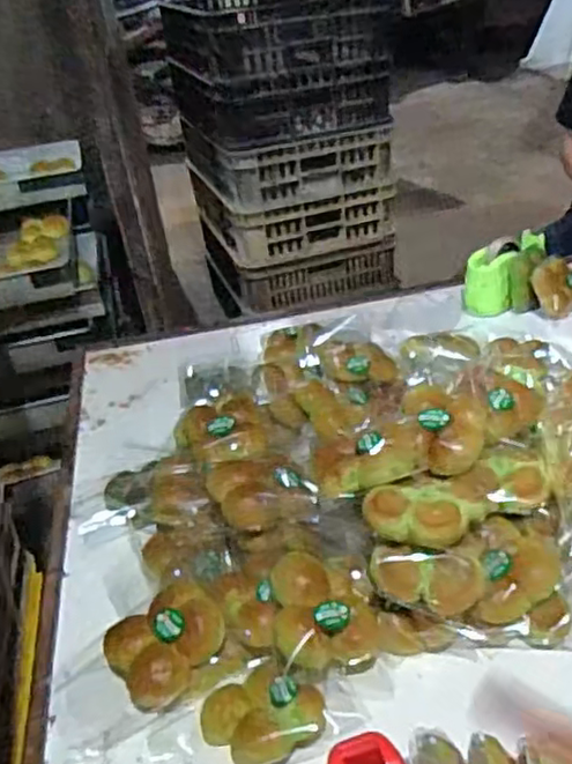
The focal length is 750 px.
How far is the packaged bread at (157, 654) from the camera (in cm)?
78.9
